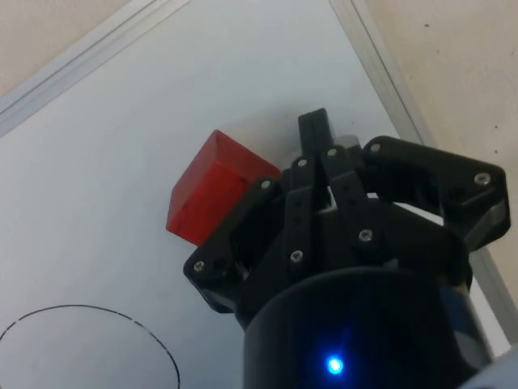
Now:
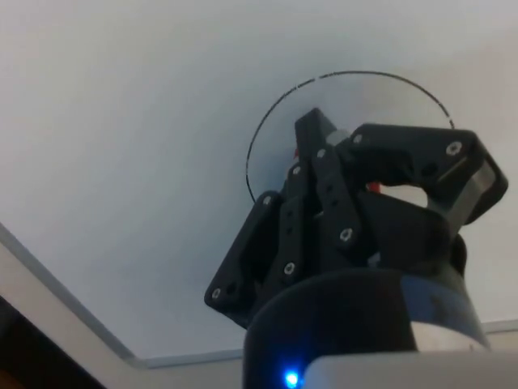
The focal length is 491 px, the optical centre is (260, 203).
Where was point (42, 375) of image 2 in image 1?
out of view
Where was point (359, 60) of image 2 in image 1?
[39, 301]
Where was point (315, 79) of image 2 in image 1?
[16, 320]
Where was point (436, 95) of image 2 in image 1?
[111, 308]
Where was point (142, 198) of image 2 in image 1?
out of view
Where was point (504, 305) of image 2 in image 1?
out of view
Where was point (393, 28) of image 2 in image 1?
[49, 277]
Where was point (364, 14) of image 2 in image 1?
[23, 274]
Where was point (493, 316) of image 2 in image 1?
out of view
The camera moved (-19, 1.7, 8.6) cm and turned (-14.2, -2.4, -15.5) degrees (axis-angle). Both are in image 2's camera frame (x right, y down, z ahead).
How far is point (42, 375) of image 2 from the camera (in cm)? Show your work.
Same point in image 1: out of view, so can't triangulate
Depth ≈ 71.1 cm
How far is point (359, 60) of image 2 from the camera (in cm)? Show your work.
Same point in image 1: (39, 301)
Lens distortion: small
Without the rotation = (39, 301) rotated by (14.2, 2.4, 15.5) degrees = (62, 121)
Parallax in x = 62 - 359 = -297 px
Pixels from centre = 62 - 260 = -198 px
Depth = (focal length × move right - pixels from centre × move ahead) / parallax = (491 × (-19) - (-198) × 8.6) / (-297) = (-9329 - (-1702.8)) / (-297) = -7626.2 / (-297) = 25.7 cm
